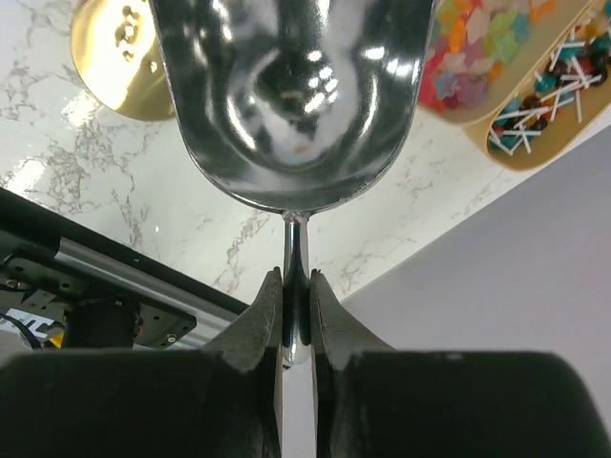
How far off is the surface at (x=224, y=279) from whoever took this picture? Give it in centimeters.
41.4 cm
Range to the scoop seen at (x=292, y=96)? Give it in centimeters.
10.4 cm
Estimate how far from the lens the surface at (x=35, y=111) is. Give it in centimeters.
24.9 cm
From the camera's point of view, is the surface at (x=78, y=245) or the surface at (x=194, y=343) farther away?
The surface at (x=194, y=343)
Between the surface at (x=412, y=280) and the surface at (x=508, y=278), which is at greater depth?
The surface at (x=412, y=280)
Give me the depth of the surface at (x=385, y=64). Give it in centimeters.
10.2 cm
